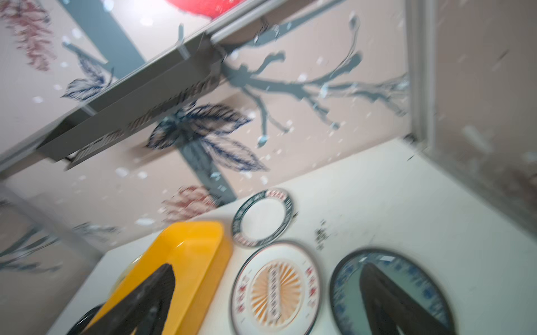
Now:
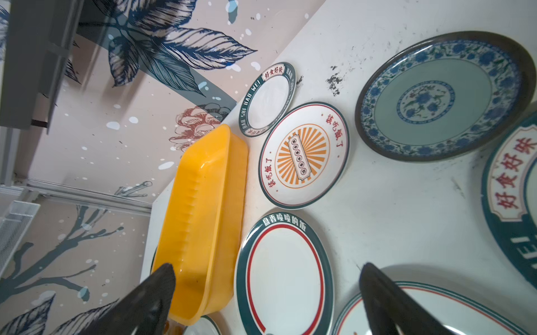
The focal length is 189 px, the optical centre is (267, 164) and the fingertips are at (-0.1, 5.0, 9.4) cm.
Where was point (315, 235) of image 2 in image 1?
out of view
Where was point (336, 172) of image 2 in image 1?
[301, 333]
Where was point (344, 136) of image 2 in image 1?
[317, 298]
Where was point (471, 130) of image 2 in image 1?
out of view
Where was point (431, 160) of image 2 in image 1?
out of view
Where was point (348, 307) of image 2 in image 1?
out of view
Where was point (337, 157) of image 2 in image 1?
[306, 315]
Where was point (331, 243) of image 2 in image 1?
out of view
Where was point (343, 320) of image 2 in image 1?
out of view
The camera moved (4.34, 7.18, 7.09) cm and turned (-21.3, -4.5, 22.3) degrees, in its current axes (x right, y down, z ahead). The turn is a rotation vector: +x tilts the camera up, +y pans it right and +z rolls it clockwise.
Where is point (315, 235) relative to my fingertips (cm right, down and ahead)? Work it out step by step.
Same point in image 1: out of view, so can't triangulate
Depth by eye ≈ 25.3 cm
Right of the camera ≈ 6.4 cm
Down from the camera ≈ 8.9 cm
From the fingertips = (right, down, depth) − fingertips = (6.4, 8.9, 25.3) − (-0.1, 5.0, 9.4) = (6.5, 3.9, 15.9) cm
Between the fingers? no
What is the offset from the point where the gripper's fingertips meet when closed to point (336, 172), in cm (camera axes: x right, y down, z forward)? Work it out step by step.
Same point in image 1: (301, 333)
Lens distortion: small, but non-square pixels can throw off triangulation
Depth by eye ≈ 26.5 cm
Right of the camera = (x − centre x) × depth ÷ focal length = (336 − 267) × 26.5 ÷ 189 = 9.7 cm
Down from the camera = (y − centre y) × depth ÷ focal length = (172 − 164) × 26.5 ÷ 189 = 1.1 cm
From the fingertips = (right, down, depth) − fingertips = (9.7, 1.1, 26.5) − (-0.1, 5.0, 9.4) = (9.8, -3.9, 17.1) cm
Between the fingers? no
